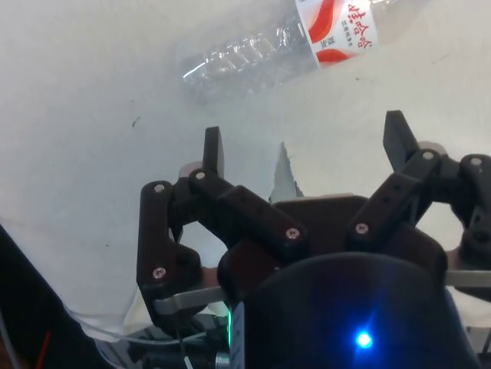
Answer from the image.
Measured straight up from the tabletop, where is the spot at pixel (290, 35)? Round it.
approx. 6cm
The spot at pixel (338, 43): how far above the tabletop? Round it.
approx. 6cm
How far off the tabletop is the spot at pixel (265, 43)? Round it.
approx. 5cm
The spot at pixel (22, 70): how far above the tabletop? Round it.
approx. 0cm
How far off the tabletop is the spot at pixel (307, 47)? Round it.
approx. 6cm
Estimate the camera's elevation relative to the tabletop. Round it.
approx. 39cm
